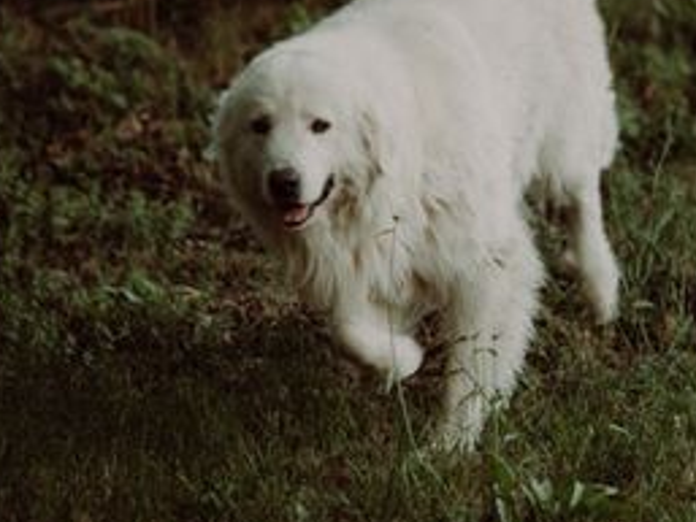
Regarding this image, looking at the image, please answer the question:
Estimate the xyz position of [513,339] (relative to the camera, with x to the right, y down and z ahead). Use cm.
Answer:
(41, 19, 447)

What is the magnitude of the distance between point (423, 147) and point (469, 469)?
0.91 metres

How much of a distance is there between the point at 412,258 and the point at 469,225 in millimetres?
163

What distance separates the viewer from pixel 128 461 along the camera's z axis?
158 inches

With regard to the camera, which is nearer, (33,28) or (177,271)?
(177,271)

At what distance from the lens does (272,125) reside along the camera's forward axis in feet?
13.8

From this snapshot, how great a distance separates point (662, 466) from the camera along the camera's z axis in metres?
3.91

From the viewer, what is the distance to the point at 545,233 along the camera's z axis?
5.40 metres

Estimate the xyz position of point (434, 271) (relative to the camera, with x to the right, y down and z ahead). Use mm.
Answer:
(216, 26, 4525)

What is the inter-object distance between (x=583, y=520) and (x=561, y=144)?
6.01ft

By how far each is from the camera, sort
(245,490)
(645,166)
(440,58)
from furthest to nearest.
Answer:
(645,166)
(440,58)
(245,490)

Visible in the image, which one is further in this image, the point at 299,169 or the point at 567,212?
the point at 567,212

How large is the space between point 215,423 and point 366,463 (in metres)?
0.39

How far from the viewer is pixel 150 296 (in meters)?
4.93

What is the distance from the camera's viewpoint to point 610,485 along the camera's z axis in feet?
12.8

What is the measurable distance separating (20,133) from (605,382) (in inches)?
96.1

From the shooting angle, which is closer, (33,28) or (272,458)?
(272,458)

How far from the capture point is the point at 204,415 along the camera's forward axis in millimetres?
4209

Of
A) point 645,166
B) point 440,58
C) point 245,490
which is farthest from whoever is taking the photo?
point 645,166

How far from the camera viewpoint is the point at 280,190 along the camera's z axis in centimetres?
417

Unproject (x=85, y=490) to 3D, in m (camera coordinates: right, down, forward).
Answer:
(-0.55, 0.48, 3.86)

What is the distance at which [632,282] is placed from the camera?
5.08 meters

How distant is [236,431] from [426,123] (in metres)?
0.91
